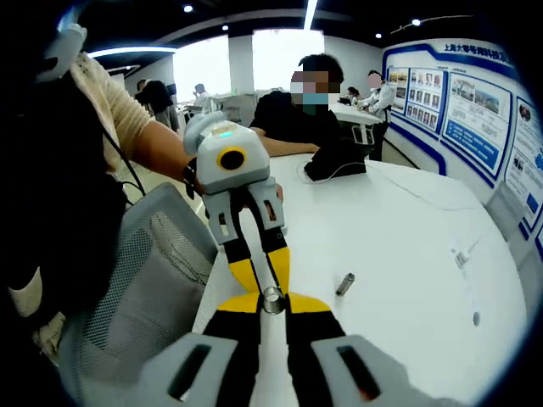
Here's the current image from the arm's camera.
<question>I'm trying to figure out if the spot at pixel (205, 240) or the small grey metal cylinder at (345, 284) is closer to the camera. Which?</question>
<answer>The small grey metal cylinder at (345, 284)</answer>
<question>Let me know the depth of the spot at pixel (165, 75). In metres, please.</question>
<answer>Approx. 3.134 metres</answer>
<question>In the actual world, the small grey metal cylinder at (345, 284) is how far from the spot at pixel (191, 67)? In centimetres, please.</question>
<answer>Approx. 542.1 centimetres</answer>
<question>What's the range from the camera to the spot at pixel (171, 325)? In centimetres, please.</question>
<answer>Approx. 22.3 centimetres</answer>
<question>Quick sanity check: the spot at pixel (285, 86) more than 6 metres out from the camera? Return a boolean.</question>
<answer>False</answer>
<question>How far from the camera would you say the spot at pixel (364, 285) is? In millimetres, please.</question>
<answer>Approx. 264 millimetres</answer>
